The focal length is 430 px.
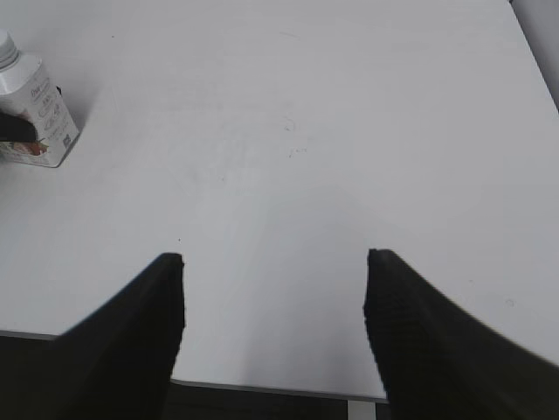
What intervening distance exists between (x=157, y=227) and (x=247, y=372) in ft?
0.506

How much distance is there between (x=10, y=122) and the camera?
0.372 m

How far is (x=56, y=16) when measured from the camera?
0.589 metres

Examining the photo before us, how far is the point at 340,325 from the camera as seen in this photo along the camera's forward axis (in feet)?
1.145

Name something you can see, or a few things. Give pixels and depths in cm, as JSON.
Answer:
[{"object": "bottle", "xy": [35, 108], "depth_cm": 37.4}]

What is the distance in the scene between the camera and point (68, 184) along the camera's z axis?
0.423m

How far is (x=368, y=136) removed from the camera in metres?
0.480

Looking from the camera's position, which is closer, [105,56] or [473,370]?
[473,370]

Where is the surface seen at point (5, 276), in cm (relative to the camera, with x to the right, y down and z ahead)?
(-23.1, 6.9, 36.2)

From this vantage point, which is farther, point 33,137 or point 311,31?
point 311,31

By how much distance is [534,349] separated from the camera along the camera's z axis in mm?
341

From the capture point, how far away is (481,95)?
52.3 cm

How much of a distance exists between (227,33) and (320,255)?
35.0 cm

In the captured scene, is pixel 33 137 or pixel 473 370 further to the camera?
pixel 33 137

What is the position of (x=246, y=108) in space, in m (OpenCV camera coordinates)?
(-0.040, -0.100, 0.499)

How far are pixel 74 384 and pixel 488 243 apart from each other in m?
0.404

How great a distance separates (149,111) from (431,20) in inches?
16.25

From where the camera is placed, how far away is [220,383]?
12.60 inches
